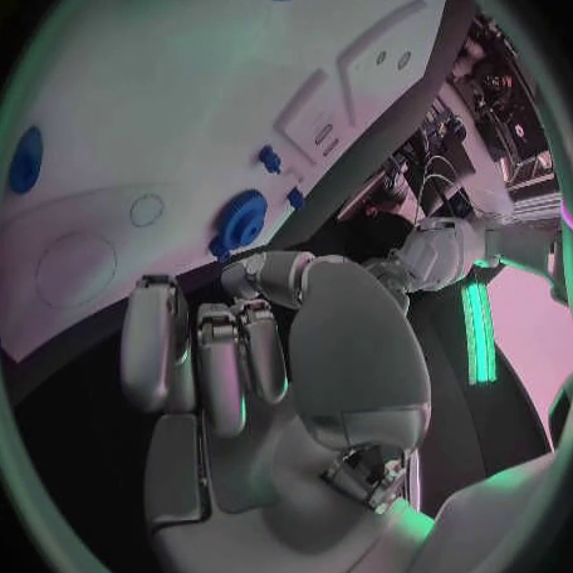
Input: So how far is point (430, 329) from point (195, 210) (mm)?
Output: 3055mm
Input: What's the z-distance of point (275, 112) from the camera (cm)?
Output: 9.9cm
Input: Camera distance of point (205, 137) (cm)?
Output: 7.7cm
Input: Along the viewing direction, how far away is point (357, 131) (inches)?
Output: 7.5in
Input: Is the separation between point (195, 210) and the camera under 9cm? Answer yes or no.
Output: no
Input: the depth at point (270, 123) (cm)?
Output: 10.5cm
